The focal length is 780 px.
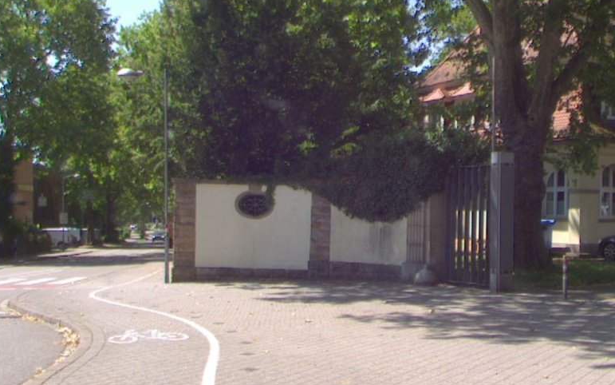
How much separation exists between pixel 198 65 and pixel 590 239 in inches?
610

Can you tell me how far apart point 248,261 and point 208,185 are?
7.67ft

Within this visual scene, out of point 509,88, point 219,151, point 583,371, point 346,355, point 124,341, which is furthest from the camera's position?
point 219,151

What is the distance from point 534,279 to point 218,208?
889 cm

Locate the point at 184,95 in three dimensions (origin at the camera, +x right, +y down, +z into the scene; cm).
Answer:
(-377, -286, 2467)

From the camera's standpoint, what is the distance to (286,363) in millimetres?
8430

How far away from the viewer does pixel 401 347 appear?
31.6 ft

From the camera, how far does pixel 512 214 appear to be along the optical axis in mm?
17316

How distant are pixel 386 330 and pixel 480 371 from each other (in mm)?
3444

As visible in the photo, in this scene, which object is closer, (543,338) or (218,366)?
(218,366)

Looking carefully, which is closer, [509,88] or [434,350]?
[434,350]

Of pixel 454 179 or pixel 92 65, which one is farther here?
pixel 92 65

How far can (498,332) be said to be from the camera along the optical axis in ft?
36.2

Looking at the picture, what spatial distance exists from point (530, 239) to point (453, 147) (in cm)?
407

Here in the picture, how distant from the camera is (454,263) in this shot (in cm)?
1877

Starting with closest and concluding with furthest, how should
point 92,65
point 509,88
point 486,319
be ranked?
point 486,319, point 509,88, point 92,65

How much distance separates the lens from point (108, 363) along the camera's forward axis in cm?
849

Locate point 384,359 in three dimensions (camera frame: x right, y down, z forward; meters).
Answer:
(0.86, 1.79, 8.61)

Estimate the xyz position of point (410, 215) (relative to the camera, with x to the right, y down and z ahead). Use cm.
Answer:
(261, 56, 1962)

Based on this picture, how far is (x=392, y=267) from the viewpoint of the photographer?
66.2 feet

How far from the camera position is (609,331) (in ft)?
36.5

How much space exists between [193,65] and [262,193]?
391cm

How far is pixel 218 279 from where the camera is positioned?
72.9 feet
